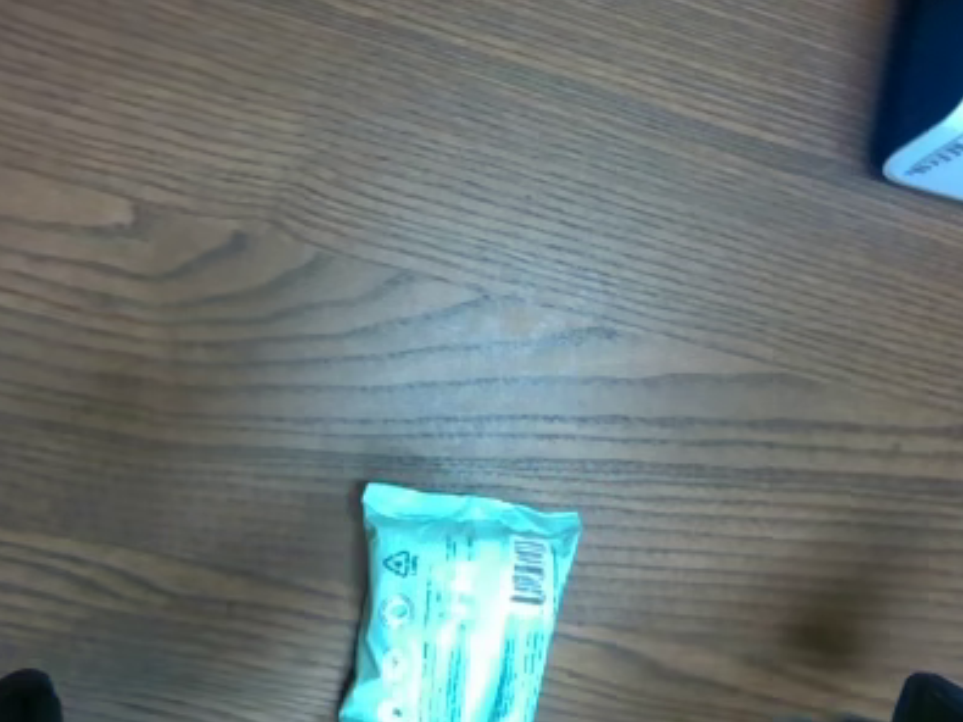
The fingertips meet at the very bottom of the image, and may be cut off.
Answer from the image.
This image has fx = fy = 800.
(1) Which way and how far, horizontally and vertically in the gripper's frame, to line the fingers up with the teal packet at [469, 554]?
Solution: 0.002 metres right and 0.092 metres down.
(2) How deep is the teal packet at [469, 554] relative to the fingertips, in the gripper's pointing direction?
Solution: 0.168 metres.
